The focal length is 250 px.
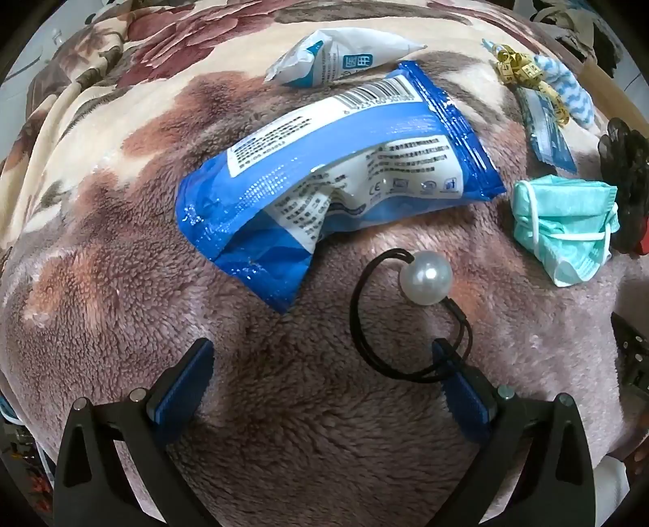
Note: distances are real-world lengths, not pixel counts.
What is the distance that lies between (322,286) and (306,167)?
0.045 m

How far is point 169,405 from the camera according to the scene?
62 mm

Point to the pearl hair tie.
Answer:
(409,316)

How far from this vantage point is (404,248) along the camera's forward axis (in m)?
0.099

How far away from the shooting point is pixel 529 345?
0.238 feet

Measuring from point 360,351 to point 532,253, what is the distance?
0.314ft

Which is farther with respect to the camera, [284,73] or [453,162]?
[284,73]

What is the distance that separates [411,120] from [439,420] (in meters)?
0.113

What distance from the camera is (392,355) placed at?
0.090 meters

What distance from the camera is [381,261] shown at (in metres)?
0.098

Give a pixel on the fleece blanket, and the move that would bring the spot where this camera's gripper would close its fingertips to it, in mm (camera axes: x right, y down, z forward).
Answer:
(121, 303), offset (-107, -18, -30)

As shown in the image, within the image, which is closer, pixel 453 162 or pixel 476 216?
pixel 453 162

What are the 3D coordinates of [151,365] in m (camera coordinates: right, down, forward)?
(-0.082, 0.045, 0.092)

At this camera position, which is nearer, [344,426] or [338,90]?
[344,426]

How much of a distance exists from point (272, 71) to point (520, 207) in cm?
14.6

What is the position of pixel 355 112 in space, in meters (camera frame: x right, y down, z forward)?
(0.011, -0.055, 0.073)

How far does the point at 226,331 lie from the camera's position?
97 millimetres

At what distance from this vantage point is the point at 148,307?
100mm

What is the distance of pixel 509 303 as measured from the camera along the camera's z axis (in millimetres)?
83
